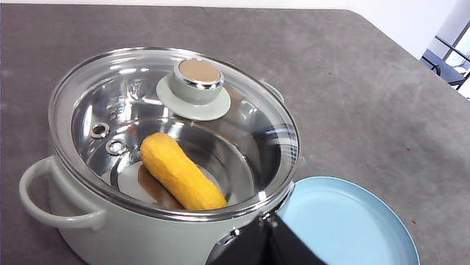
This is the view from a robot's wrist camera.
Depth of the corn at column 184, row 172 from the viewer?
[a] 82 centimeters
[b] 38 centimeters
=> b
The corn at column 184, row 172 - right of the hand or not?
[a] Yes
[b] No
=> b
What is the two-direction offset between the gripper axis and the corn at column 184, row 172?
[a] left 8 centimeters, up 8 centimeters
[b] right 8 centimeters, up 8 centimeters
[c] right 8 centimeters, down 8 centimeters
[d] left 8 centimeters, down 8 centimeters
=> d
